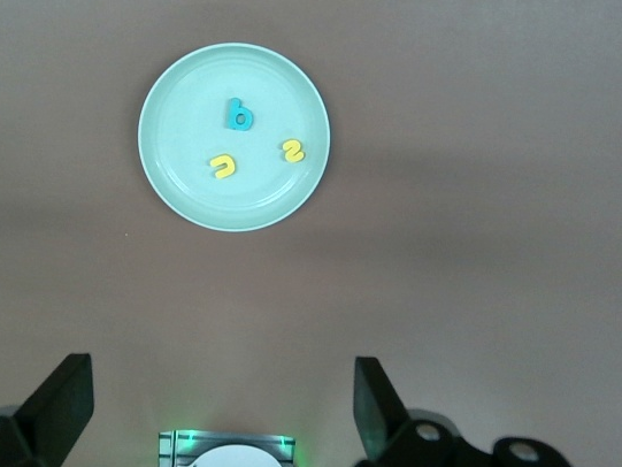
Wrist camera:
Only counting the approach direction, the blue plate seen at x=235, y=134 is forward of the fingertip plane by 33 centimetres.
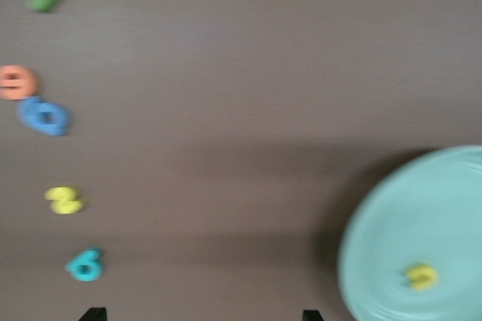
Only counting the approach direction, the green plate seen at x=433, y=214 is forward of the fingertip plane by 14 centimetres.
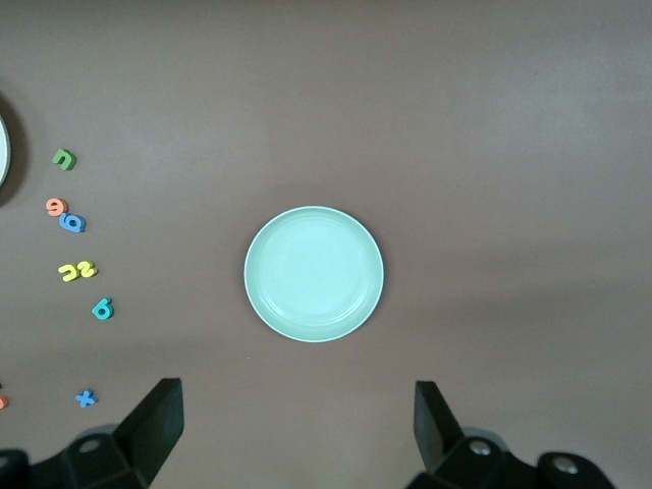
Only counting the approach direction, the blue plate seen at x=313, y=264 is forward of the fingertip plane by 42 centimetres.
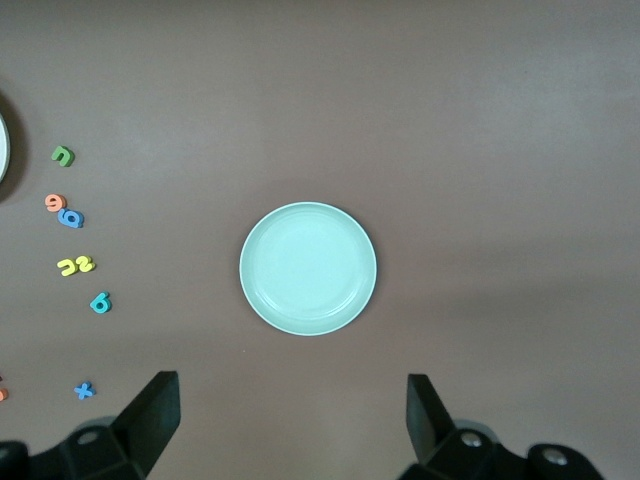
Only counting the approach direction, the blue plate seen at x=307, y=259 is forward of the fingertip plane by 42 centimetres.
